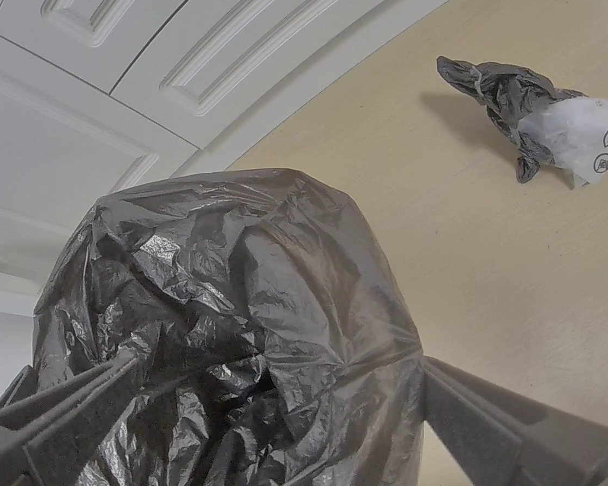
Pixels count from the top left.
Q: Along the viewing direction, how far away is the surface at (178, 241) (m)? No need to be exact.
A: 0.14 meters.
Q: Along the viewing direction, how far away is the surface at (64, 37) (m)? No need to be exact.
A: 0.21 meters.
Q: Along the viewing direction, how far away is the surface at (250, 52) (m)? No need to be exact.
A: 0.34 meters.
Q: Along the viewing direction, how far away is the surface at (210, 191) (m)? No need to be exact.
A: 0.14 meters.
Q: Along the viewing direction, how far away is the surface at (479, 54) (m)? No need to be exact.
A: 0.32 meters.
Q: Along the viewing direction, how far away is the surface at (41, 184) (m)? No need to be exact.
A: 0.36 meters.
